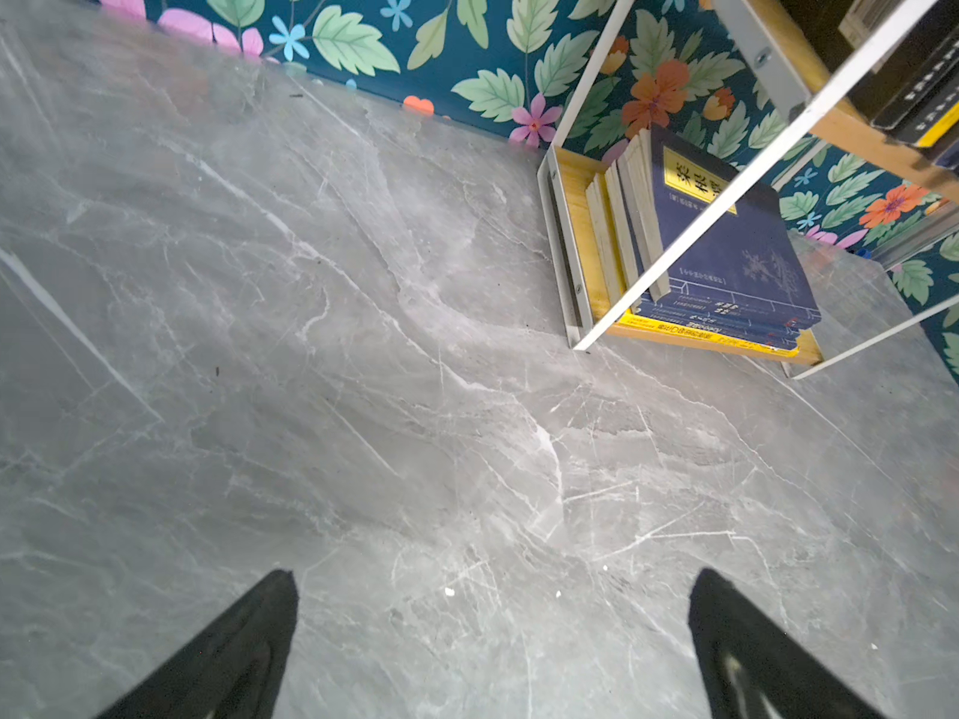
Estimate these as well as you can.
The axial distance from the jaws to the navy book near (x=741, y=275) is 0.256 m.
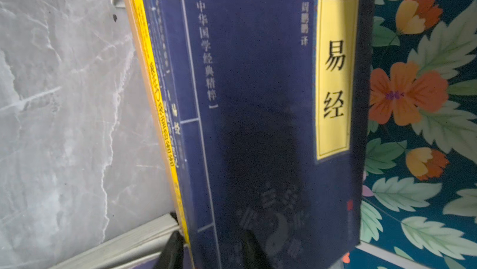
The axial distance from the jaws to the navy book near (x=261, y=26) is 0.047 m.
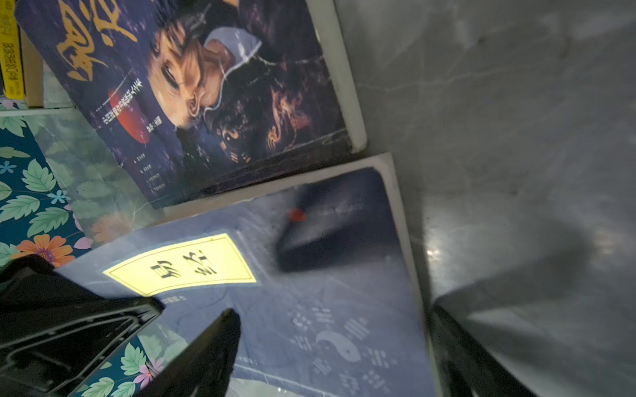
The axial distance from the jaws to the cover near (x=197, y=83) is 0.050 m.
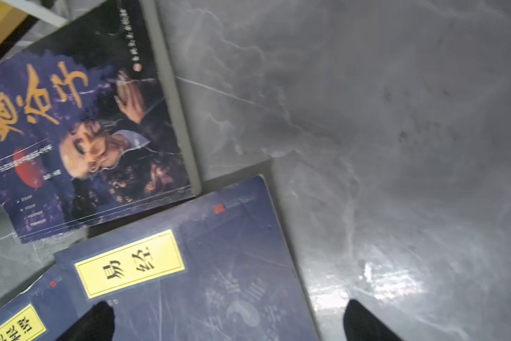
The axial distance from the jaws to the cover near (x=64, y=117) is 0.139 m.
